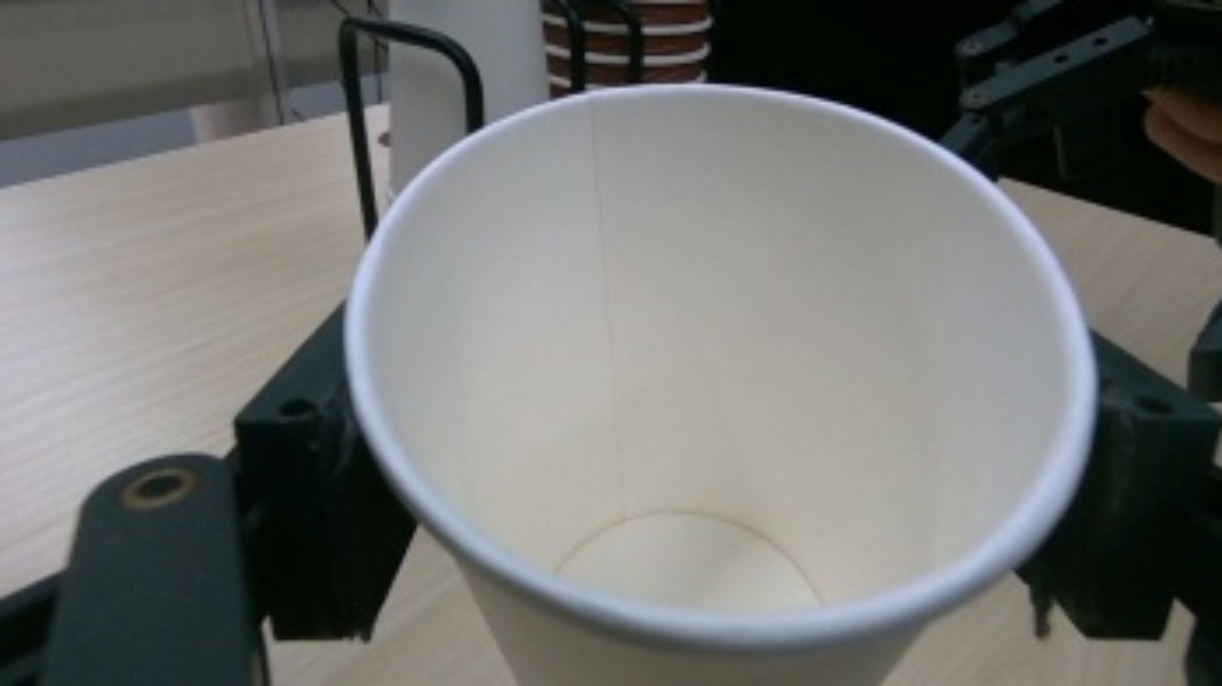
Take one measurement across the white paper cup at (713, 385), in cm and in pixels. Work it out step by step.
True span ≈ 6.5 cm
Opposite edges: (351, 385), (1094, 385)
Apparent span = 1094 - 351 = 743 px
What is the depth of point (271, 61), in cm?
163.2
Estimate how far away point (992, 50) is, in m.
0.23
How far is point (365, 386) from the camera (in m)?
0.07
